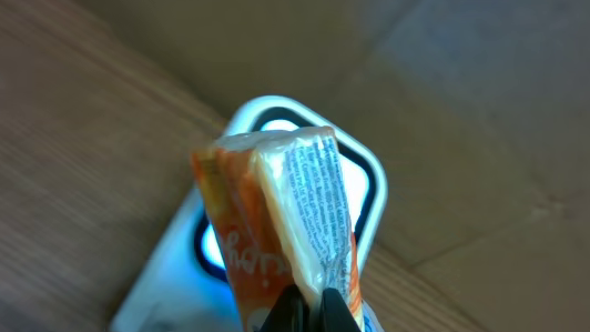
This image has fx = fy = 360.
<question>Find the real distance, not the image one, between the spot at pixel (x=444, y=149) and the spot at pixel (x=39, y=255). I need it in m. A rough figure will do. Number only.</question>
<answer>0.23</answer>
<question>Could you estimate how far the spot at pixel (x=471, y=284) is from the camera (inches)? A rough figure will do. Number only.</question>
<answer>11</answer>
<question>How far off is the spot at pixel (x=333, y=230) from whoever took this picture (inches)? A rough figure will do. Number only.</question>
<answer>4</answer>
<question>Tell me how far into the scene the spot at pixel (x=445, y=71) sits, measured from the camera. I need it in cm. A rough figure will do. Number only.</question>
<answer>19</answer>
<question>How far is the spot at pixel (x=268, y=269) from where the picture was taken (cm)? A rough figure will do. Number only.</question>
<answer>10</answer>
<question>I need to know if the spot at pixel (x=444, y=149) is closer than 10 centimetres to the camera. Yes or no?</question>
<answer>no</answer>
